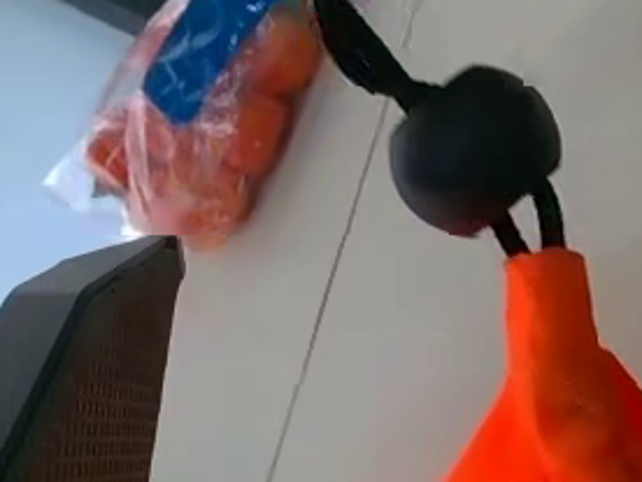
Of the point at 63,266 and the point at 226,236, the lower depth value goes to the point at 63,266.
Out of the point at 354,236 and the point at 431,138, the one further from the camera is the point at 354,236.
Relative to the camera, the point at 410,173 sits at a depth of 3.7 inches.
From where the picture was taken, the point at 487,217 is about 3.6 inches away.
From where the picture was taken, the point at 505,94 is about 3.5 inches away.
